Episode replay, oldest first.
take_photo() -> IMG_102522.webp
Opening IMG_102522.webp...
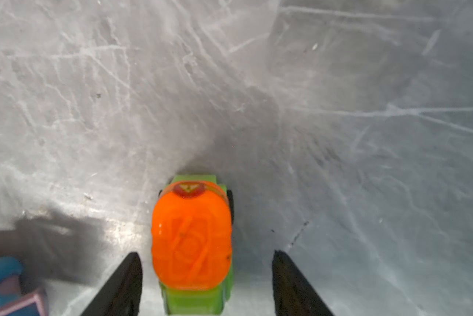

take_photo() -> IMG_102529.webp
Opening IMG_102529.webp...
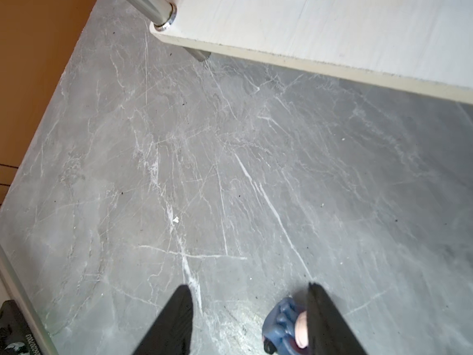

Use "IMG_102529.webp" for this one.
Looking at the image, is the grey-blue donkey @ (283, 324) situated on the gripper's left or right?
right

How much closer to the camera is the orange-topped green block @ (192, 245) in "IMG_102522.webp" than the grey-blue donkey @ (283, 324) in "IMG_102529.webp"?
11 centimetres

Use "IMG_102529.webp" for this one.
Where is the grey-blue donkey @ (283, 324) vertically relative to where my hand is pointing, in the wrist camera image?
10 centimetres down

